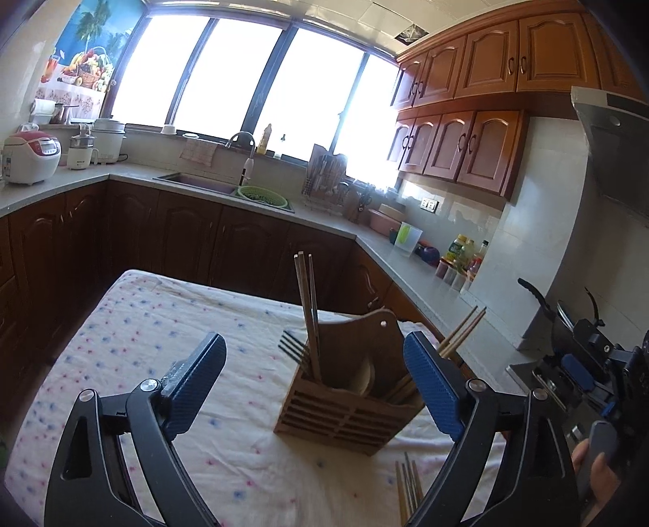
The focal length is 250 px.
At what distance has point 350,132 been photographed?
70.27 inches

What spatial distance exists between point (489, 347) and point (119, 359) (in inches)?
33.14

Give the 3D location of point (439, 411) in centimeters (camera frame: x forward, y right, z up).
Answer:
(7.0, 4.5, -5.2)

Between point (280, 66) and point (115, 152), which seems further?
point (280, 66)

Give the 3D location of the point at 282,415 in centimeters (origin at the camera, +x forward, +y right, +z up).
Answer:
(25.0, -3.5, -17.1)

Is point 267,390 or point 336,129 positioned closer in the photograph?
point 267,390

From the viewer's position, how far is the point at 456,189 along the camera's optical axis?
1170mm

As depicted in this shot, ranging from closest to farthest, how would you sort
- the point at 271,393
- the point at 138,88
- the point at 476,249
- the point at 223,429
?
the point at 223,429 < the point at 271,393 < the point at 476,249 < the point at 138,88

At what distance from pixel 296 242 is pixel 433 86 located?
4.078ft

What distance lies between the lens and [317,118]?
1.695 meters

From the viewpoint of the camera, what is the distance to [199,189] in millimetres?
1121

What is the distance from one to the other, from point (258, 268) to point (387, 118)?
5.180 feet

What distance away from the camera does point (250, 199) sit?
1285mm

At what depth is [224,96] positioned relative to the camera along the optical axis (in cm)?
150.3

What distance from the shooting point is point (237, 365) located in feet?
1.145

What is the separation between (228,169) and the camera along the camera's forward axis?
60.93 inches

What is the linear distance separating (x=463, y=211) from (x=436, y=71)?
0.884 meters

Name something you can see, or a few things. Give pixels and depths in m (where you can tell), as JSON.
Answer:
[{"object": "wooden utensil holder", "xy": [345, 410], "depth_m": 0.233}, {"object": "flowered tablecloth", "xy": [134, 337], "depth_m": 0.305}, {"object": "chopsticks", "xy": [307, 312]}, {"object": "dark fork", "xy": [293, 348], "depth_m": 0.215}]
